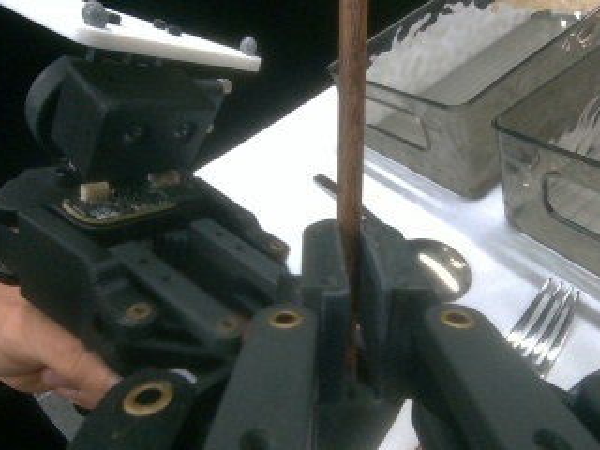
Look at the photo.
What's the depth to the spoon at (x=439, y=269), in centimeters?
25.1
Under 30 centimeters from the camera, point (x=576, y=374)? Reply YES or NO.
YES
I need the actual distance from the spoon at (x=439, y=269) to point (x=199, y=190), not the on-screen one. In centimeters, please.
15.9
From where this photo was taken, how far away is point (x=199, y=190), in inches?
6.5
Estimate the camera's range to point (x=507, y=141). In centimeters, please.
20.6
